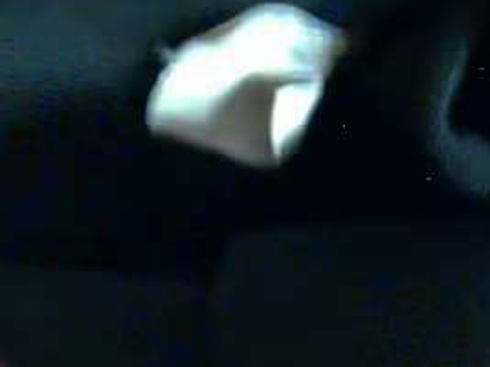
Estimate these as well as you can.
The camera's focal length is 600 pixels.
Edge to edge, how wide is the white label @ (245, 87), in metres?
Something like 0.031 m.

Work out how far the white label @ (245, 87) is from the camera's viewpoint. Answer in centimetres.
It's 11.0 cm away.

